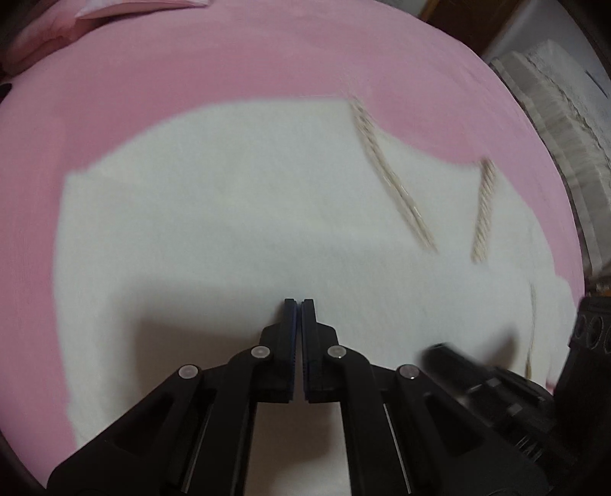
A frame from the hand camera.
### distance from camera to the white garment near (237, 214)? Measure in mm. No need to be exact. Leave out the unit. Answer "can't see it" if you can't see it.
127

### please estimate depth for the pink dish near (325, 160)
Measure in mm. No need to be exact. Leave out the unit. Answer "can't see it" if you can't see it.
can't see it

